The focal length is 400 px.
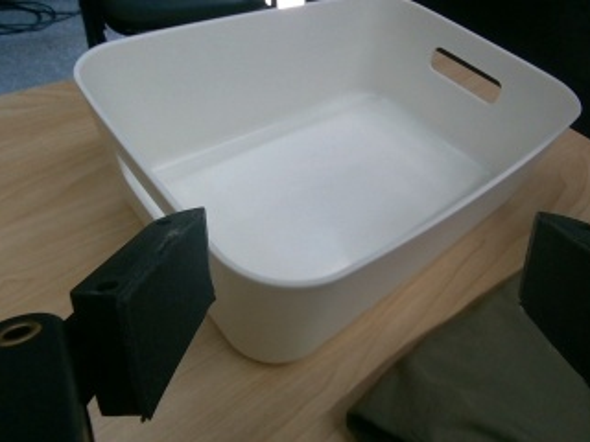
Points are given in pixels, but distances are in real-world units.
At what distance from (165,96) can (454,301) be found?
0.235 meters

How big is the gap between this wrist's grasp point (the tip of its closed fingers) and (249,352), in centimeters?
12.0

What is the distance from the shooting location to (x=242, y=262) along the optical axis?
25.7 cm

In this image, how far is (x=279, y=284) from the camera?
0.142 meters

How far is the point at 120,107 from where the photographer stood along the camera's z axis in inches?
10.06

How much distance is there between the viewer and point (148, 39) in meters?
0.250

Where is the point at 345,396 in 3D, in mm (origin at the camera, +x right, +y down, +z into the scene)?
(27, 93, 209)

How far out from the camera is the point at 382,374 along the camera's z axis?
0.218 metres

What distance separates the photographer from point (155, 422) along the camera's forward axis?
0.196 metres

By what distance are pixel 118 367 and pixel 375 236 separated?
0.230 meters

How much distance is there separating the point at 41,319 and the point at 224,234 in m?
0.204

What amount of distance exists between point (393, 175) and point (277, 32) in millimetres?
144

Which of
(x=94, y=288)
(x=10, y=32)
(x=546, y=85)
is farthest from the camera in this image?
(x=10, y=32)

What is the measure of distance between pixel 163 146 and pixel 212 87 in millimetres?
56

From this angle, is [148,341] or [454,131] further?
[454,131]

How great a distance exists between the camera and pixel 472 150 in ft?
1.119

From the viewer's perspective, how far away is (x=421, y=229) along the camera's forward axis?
0.165 m

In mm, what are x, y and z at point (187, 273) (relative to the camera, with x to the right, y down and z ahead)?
(-22, 11, 85)

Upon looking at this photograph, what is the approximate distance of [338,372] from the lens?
21.7cm

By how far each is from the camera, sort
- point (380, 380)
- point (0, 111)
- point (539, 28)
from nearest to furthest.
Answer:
point (380, 380)
point (0, 111)
point (539, 28)

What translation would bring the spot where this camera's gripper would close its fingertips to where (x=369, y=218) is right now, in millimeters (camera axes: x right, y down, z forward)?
(36, -10, 180)

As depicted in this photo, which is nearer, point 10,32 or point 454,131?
point 454,131

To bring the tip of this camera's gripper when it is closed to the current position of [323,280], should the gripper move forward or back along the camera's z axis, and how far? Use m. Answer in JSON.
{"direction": "forward", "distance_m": 0.033}

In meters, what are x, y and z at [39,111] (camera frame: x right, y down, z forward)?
(-0.205, -0.089, 0.341)

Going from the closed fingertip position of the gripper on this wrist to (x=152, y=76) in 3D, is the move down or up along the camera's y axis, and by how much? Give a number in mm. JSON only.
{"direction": "up", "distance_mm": 100}

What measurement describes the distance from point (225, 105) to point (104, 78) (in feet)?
0.307

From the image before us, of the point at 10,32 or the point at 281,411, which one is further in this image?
the point at 10,32
